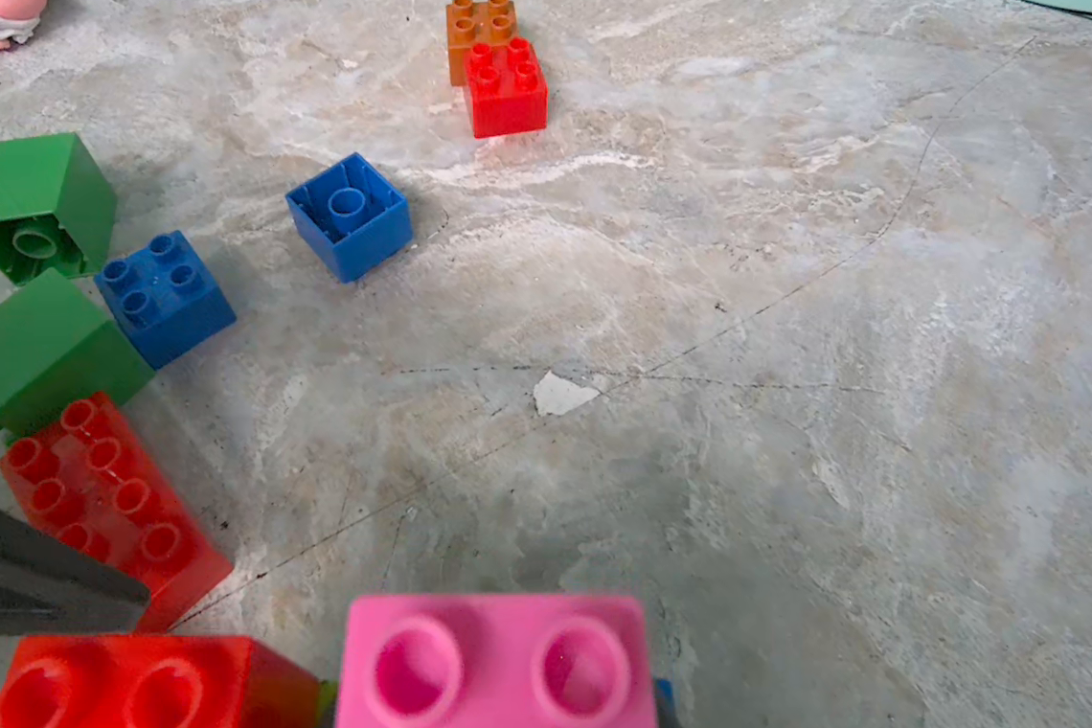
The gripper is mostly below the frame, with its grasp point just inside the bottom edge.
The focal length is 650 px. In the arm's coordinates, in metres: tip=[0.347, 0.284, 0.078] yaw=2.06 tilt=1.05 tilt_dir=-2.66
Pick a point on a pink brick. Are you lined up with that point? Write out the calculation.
Pink brick: at (490, 708)
Where the gripper would land if lowered straight down: (486, 700)
Gap right in the image ≈ 0.000 m
Gap up in the image ≈ -0.004 m
Image right, in the arm's axes = (cos(yaw), sin(yaw)) = (cos(2.06), sin(2.06)) = (-0.470, 0.883)
Image up, in the arm's axes = (-sin(yaw), cos(yaw)) = (-0.883, -0.470)
Move = gap right * image right + gap up * image up = 0.000 * (-0.470, 0.883) + (-0.004) * (-0.883, -0.470) = (0.004, 0.002) m
New position = tip + move = (0.347, 0.284) + (0.004, 0.002) = (0.351, 0.286) m
Length of the move = sqrt(0.004^2 + 0.002^2) = 0.004 m
Lined up (within 0.02 m)? 0.004 < 0.02, so yes
